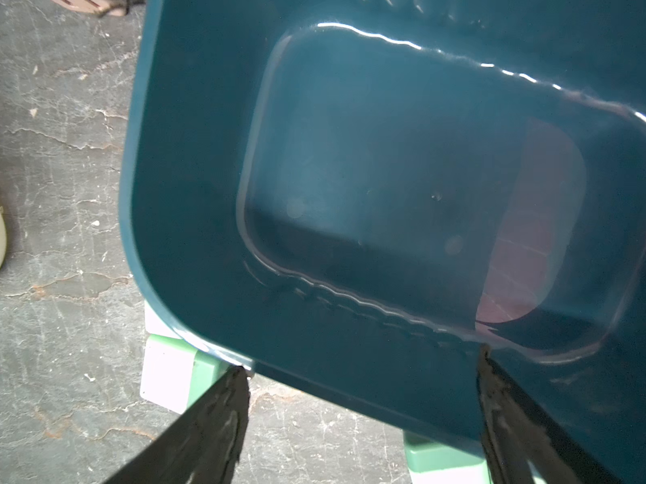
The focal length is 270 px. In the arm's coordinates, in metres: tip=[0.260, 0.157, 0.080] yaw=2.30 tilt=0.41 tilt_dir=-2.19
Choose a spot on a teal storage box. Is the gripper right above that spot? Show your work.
Teal storage box: pixel (397, 167)
Where the gripper would land: (371, 328)
Offset right in the picture: about 0.014 m
Offset up in the picture: about 0.084 m
Picture right, in the arm's axes = (cos(yaw), sin(yaw)) = (cos(2.30), sin(2.30)) = (-0.666, 0.746)
Picture up, in the arm's axes = (-sin(yaw), cos(yaw)) = (-0.746, -0.666)
Move = offset right * picture right + offset up * picture up = 0.014 * (-0.666, 0.746) + 0.084 * (-0.746, -0.666) = (-0.072, -0.046) m
Goal = tip + move = (0.260, 0.157) + (-0.072, -0.046) = (0.188, 0.111) m
Length of the move = sqrt((-0.072)^2 + (-0.046)^2) = 0.085 m
Lined up (within 0.02 m)? 0.085 >= 0.02, so no
